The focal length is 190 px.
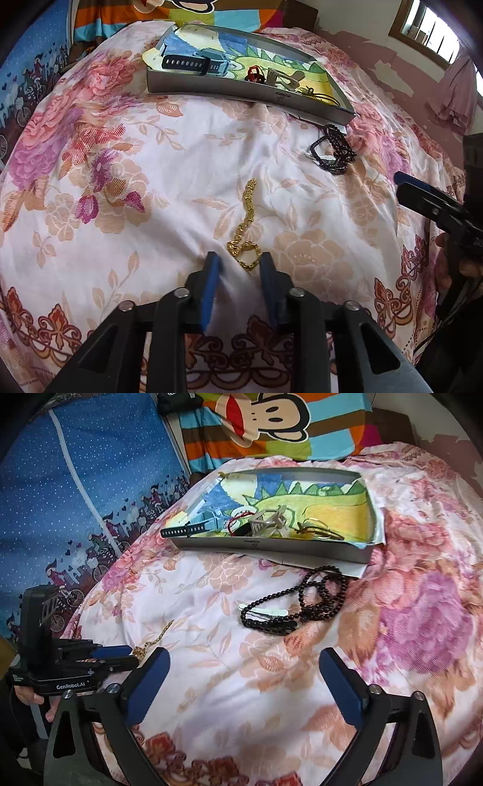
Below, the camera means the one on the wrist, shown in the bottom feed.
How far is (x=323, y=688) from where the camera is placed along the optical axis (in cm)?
11.2

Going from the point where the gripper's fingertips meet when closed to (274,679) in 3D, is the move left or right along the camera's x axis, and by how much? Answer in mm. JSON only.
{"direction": "right", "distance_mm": 24}

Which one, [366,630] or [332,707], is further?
[366,630]

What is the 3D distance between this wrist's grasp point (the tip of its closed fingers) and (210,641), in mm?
68

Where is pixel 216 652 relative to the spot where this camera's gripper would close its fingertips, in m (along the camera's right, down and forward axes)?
(-0.027, 0.017, 0.047)

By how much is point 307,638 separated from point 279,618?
3.8 centimetres

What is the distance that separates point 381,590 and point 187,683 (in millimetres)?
207

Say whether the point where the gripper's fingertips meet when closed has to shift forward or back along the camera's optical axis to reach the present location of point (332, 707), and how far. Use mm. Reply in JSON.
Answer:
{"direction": "back", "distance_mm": 24}

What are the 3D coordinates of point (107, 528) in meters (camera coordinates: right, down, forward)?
(-0.678, -0.344, 0.709)

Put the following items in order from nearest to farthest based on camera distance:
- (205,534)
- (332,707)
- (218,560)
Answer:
1. (332,707)
2. (218,560)
3. (205,534)

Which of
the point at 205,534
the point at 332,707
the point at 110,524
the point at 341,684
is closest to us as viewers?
the point at 341,684

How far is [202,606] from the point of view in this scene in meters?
0.234

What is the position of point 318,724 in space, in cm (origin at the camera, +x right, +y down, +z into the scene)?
(5.5, 9.1, 10.2)

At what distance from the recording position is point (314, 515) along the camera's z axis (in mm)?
276

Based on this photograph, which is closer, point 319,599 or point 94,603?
point 319,599

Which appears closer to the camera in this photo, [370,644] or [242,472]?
[370,644]

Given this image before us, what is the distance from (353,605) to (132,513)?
1.078 m

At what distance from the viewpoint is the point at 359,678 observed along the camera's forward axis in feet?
0.232

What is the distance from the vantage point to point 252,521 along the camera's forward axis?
0.797 ft

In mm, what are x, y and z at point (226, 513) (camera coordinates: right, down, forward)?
(-33, -174, 358)

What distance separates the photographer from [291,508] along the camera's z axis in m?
0.303

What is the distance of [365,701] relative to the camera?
5.6cm

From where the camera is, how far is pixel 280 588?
22.6 centimetres

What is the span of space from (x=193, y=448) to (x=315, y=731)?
1.657 meters

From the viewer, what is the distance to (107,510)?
68.0 cm

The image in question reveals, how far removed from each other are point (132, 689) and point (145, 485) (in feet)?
3.813

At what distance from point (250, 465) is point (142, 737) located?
2.417 feet
